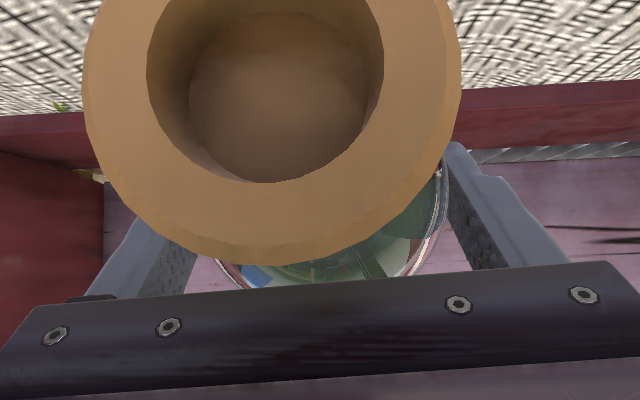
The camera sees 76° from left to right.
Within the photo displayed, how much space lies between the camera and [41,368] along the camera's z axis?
0.067m

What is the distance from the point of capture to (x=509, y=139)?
286 millimetres

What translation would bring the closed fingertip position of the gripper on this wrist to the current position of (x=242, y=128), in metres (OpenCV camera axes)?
(-0.010, 0.001, -0.114)

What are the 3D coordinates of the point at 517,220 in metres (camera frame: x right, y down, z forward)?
(0.052, 0.005, 0.108)

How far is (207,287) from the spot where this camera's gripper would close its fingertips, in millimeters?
226

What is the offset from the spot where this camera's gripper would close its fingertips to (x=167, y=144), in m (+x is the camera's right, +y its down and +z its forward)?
(-0.015, 0.004, -0.123)

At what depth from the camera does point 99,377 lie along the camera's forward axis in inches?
2.55

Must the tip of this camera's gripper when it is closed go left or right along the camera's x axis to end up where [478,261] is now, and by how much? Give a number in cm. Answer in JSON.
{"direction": "right", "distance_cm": 4.4}

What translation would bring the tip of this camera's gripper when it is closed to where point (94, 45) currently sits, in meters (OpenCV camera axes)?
(-0.023, -0.006, -0.122)

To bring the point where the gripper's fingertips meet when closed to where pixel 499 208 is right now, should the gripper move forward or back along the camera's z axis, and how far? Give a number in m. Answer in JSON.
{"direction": "back", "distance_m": 0.050}

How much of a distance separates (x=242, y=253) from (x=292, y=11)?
0.031 meters

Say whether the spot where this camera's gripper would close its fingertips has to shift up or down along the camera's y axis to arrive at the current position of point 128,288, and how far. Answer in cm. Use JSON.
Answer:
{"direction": "down", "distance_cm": 3.1}

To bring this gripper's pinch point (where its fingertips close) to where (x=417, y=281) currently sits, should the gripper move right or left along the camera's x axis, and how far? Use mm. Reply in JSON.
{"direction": "right", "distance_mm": 18}

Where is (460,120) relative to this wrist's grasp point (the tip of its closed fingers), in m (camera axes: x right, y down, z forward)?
(0.079, -0.036, 0.069)

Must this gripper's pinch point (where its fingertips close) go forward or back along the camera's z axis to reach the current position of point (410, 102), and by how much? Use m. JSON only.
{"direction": "back", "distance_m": 0.124}

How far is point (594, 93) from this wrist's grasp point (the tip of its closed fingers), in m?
0.157

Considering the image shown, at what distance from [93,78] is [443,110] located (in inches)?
1.38

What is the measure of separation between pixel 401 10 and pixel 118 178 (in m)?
0.033

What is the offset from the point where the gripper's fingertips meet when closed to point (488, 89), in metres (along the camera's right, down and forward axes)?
(0.088, -0.049, 0.052)

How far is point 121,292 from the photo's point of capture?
100 mm
